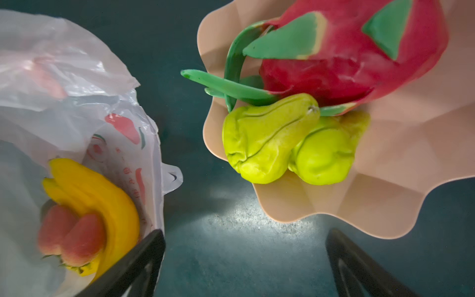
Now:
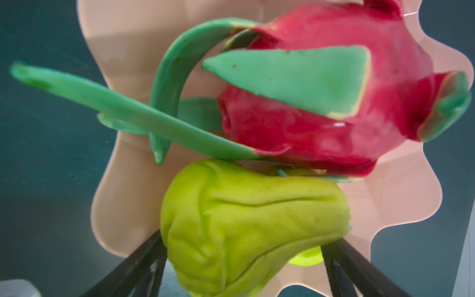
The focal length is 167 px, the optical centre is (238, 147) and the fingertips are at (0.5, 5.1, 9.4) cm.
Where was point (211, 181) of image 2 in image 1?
[245, 110]
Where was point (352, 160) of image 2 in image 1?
[346, 91]
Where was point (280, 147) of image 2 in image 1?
[285, 88]
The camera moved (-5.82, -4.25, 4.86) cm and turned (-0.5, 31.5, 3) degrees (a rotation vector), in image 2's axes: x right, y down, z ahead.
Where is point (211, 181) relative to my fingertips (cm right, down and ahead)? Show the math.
Same point in image 1: (245, 110)
Lens distortion: small, but non-square pixels can throw off triangulation
Depth ≈ 7.5 cm
Right of the camera = (x - centre x) × depth / focal length = (211 - 238) × 7.5 / 167 = -1.2 cm
Down from the camera = (y - centre y) × depth / focal length = (181 - 147) × 7.5 / 167 = 1.5 cm
From the fingertips = (right, down, depth) - fingertips = (-1.2, 1.5, 7.5) - (0.5, 5.1, 9.4) = (-1.7, -3.6, -1.9) cm
If I closed now, would that point be between the fingertips? no
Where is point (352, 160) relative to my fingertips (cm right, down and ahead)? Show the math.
Same point in image 1: (346, 91)
Lens distortion: small
With the camera's turn undone = (346, 91) rotated by (0.5, -31.5, -3) degrees = (240, 96)
Shift in x = 240 - 352 = -112 px
Pixels from centre = 240 - 238 = 2 px
Depth = (focal length × move right - pixels from centre × move ahead) / shift = (167 × (-5.82) - 2 × 4.86) / (-112) = (-971.94 - 9.72) / (-112) = -981.66 / (-112) = 8.8 cm
Right of the camera = (x - centre x) × depth / focal length = (352 - 238) × 8.8 / 167 = 6.0 cm
Down from the camera = (y - centre y) × depth / focal length = (160 - 147) × 8.8 / 167 = 0.7 cm
From the fingertips = (right, down, depth) - fingertips = (6.0, 0.7, 8.8) - (0.5, 5.1, 9.4) = (5.5, -4.4, -0.6) cm
If I closed now, would that point be between the fingertips? no
